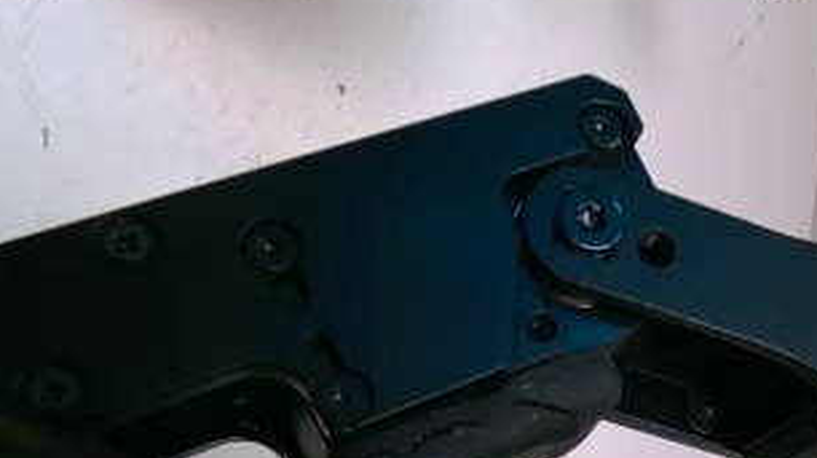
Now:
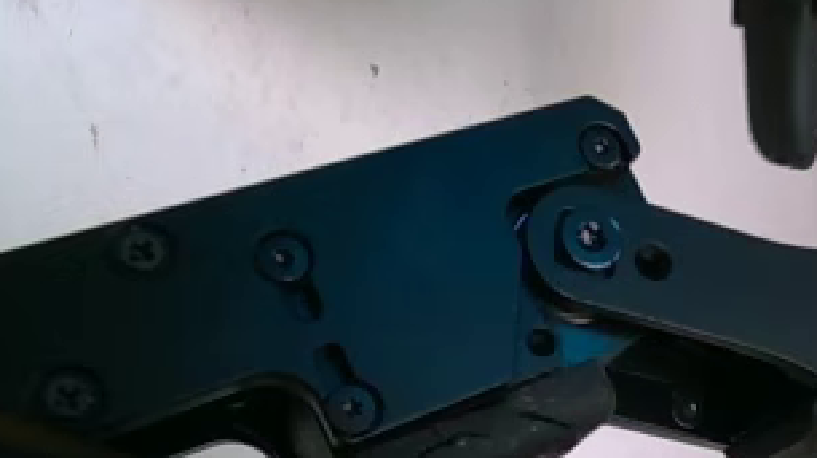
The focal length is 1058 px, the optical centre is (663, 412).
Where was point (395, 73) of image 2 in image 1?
[362, 93]
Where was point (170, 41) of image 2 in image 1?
[130, 51]
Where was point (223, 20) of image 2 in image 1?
[188, 33]
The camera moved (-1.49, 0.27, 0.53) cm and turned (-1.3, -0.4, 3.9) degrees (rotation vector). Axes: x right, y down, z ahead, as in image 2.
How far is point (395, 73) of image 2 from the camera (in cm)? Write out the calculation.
Match in image 1: (362, 93)
Lens distortion: small
Corrected for the turn = (362, 93) rotated by (1.3, 0.4, -3.9) degrees = (346, 88)
Parallax in x = 346 - 395 = -49 px
Pixels from centre = 346 - 663 = -317 px
Depth = (focal length * move right - pixels from centre * move ahead) / parallax = (1058 * (-1.49) - (-317) * 0.53) / (-49) = (-1576.42 - (-168.01)) / (-49) = -1408.41 / (-49) = 28.7 cm
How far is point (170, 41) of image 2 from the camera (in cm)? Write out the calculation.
Match in image 1: (130, 51)
Lens distortion: small
Corrected for the turn = (130, 51) rotated by (1.3, 0.4, -3.9) degrees = (111, 62)
Parallax in x = 111 - 170 = -59 px
Pixels from centre = 111 - 663 = -552 px
Depth = (focal length * move right - pixels from centre * move ahead) / parallax = (1058 * (-1.49) - (-552) * 0.53) / (-59) = (-1576.42 - (-292.56)) / (-59) = -1283.86 / (-59) = 21.8 cm
